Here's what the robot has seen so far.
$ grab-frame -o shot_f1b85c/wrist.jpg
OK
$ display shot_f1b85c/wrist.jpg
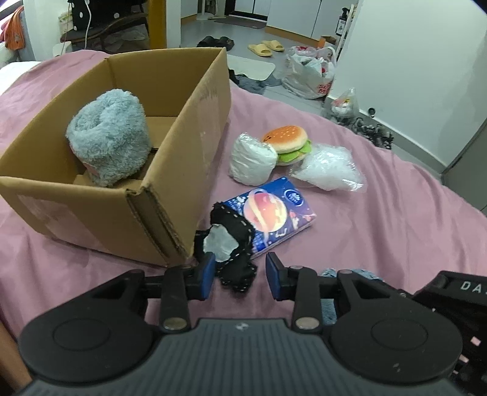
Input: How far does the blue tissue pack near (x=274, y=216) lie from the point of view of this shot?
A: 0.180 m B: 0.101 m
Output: A
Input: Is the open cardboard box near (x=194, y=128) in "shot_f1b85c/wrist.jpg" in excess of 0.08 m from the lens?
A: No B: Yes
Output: B
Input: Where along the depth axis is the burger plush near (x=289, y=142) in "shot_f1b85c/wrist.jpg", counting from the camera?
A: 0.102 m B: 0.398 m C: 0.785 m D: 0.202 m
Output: D
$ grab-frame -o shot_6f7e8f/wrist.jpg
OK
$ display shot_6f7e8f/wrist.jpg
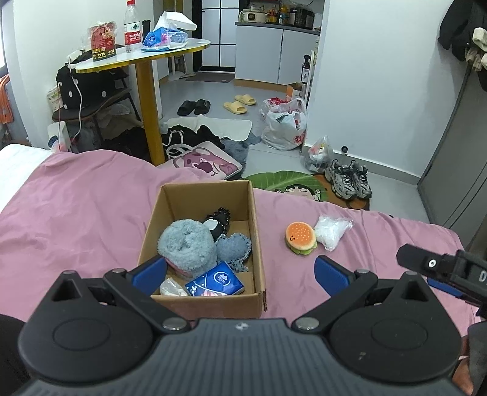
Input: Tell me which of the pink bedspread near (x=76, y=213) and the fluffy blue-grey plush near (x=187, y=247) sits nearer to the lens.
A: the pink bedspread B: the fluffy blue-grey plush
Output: B
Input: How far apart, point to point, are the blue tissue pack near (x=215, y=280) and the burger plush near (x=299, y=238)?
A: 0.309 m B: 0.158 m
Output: B
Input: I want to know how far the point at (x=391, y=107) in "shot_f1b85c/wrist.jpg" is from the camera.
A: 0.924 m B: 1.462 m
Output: A
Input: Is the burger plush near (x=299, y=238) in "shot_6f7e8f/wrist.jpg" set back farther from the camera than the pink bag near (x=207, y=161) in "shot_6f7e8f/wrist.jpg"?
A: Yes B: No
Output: B
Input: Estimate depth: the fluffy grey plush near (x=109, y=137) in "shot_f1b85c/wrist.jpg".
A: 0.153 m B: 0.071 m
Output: A
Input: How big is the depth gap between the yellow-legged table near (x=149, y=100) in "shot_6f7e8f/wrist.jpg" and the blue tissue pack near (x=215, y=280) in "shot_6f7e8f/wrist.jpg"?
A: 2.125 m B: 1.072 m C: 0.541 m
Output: C
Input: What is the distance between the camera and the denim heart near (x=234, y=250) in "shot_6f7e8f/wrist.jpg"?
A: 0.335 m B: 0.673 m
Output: A
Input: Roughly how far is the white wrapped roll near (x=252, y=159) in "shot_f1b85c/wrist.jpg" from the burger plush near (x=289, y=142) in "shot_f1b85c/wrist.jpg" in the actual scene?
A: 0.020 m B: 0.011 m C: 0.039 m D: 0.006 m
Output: C
